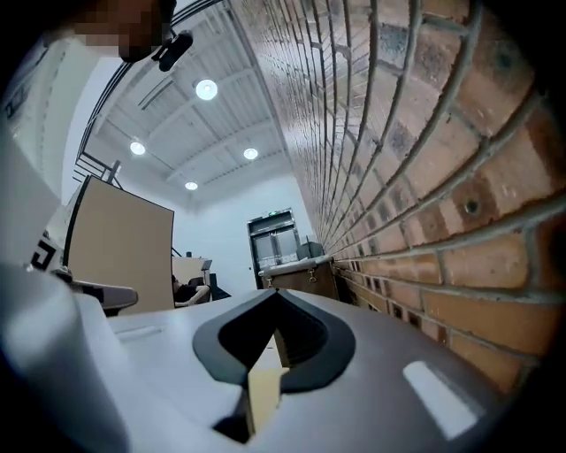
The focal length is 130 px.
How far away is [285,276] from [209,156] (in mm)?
6015

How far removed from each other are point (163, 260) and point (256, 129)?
491.0 centimetres

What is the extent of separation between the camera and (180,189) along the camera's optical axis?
18.505 ft

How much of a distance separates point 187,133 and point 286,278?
5701mm

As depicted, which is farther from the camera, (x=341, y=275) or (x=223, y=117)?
(x=223, y=117)

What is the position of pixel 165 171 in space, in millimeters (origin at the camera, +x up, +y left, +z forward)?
(2354, 5189, 4618)

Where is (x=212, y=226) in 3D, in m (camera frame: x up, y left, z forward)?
(-0.143, 3.071, 5.536)

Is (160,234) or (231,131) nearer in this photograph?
(160,234)

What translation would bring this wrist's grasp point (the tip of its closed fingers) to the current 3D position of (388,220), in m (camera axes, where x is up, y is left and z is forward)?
(0.059, -0.226, 0.123)

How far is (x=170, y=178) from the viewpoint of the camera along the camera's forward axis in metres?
4.761

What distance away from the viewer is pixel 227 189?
586.9cm

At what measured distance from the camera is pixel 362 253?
1.409ft

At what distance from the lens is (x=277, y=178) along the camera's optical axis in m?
5.472

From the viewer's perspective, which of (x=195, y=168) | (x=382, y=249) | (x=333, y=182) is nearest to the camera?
(x=382, y=249)

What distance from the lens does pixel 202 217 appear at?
579.9 cm

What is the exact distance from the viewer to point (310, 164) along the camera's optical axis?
0.932 meters

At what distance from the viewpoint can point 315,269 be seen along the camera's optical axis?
0.640m

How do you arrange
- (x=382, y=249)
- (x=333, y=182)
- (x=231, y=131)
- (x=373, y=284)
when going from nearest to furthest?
(x=382, y=249), (x=373, y=284), (x=333, y=182), (x=231, y=131)

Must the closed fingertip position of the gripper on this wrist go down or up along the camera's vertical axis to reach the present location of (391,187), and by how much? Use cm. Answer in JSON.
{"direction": "up", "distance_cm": 11.8}

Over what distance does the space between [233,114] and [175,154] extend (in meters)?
2.815

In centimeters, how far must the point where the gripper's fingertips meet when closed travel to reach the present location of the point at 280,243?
478.9

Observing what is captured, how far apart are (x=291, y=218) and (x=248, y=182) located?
261.2cm

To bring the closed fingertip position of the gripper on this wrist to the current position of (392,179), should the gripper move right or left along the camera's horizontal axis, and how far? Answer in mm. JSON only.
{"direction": "right", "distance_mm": 197}

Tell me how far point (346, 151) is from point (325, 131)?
6.46 inches

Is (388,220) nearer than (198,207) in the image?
Yes

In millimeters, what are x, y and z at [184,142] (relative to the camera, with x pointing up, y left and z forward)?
(3057, 3638, 3857)

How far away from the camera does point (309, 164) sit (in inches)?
39.50
